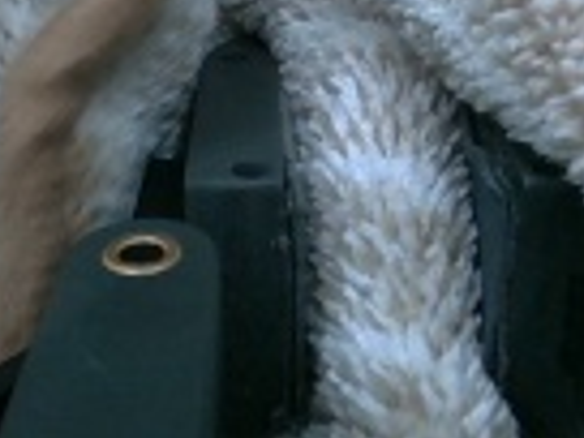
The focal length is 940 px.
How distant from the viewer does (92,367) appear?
0.063m

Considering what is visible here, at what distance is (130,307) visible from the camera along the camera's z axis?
6.9 centimetres

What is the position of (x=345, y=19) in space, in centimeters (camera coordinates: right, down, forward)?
(0.6, -2.1, 9.5)

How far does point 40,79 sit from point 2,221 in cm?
1.4

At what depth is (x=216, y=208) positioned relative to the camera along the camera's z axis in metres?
0.080

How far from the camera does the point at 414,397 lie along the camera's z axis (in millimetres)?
85

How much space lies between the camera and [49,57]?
0.089 meters

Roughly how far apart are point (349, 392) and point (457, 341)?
11 millimetres

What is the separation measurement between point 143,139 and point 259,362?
26mm

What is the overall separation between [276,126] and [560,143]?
2.6 centimetres

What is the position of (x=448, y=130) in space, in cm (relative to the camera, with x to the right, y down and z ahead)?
(1.6, -0.9, 9.2)

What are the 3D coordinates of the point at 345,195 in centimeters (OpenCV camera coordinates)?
(0.5, -0.2, 8.9)

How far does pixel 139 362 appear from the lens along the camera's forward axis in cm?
6.4

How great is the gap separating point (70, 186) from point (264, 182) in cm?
2.2

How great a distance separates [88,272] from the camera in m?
0.073

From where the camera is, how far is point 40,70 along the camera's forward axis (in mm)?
89

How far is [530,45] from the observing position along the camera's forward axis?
0.265ft
